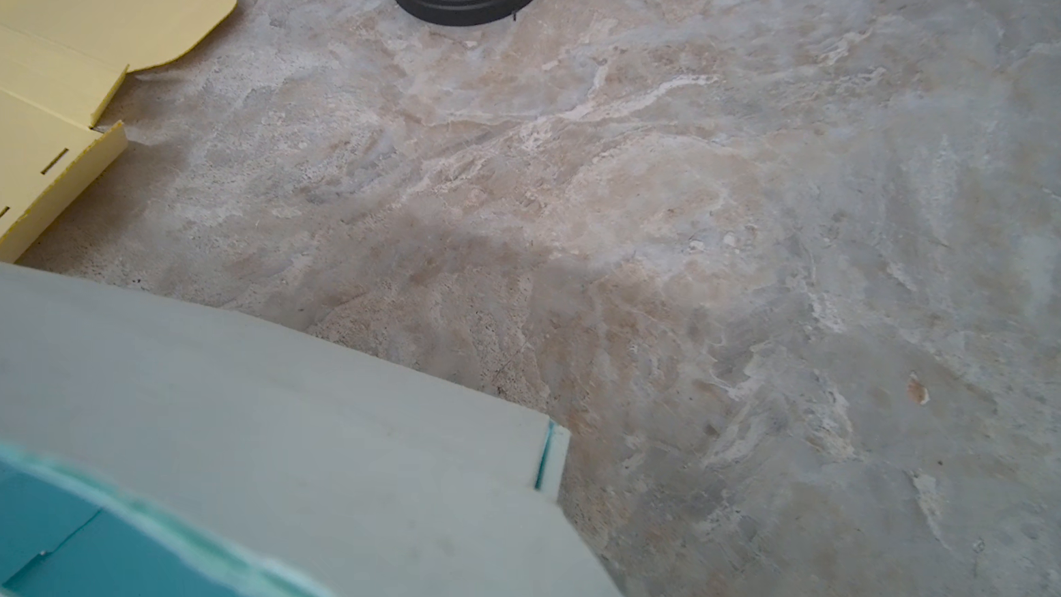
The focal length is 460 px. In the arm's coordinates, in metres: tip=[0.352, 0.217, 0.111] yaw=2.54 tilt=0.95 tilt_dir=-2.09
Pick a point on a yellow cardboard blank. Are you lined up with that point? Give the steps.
Yellow cardboard blank: pixel (50, 74)
Where the gripper would land if it went straight down: (503, 561)
Offset right in the image ≈ -0.297 m
Offset up in the image ≈ 0.274 m
Image right, in the arm's axes = (cos(yaw), sin(yaw)) = (cos(2.54), sin(2.54)) = (-0.824, 0.566)
Image up, in the arm's axes = (-sin(yaw), cos(yaw)) = (-0.566, -0.824)
Move = offset right × image right + offset up × image up = -0.297 × (-0.824, 0.566) + 0.274 × (-0.566, -0.824) = (0.090, -0.394) m
New position = tip + move = (0.352, 0.217) + (0.090, -0.394) = (0.442, -0.177) m
Distance to move = √(0.090² + (-0.394)²) = 0.404 m
Lined up (within 0.02 m)? 0.404 ≥ 0.02, so no
